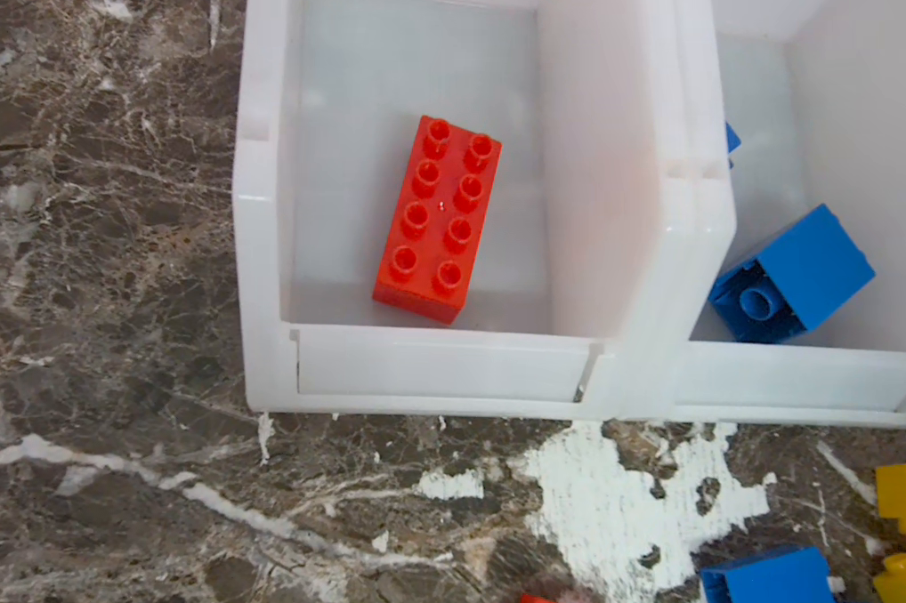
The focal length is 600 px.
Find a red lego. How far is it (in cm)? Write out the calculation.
Pixel: (438, 214)
Edges: (414, 312), (464, 129)
Span in pixels = √((464 − 414)² + (312 − 129)²) = 190 px
True span ≈ 6.7 cm
Distance from the camera = focal length × true span ÷ span in pixels = 600 × 6.7 ÷ 190 = 21.2 cm
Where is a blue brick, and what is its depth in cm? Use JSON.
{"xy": [770, 599], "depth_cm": 21.0}
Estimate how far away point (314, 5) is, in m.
0.24
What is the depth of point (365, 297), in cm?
22.4
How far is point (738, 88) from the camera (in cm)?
26.7
